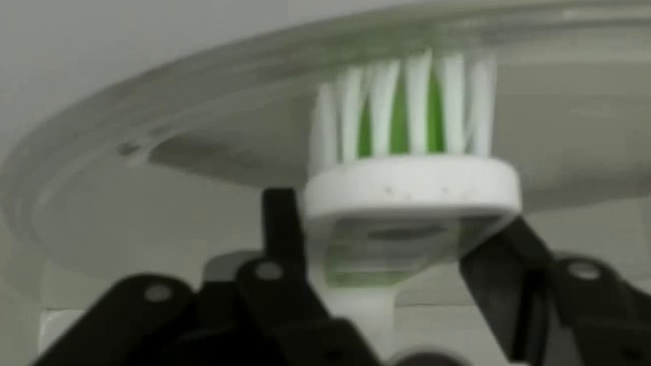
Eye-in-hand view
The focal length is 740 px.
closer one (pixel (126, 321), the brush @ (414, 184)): Pixel (126, 321).
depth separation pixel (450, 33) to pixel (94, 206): 0.077 meters.
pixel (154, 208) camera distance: 0.215 meters.
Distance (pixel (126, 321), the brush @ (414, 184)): 0.058 meters.
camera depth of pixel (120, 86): 0.140 meters.
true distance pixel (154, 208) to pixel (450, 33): 0.117 meters.
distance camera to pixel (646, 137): 0.192 meters.
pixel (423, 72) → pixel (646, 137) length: 0.082 meters.
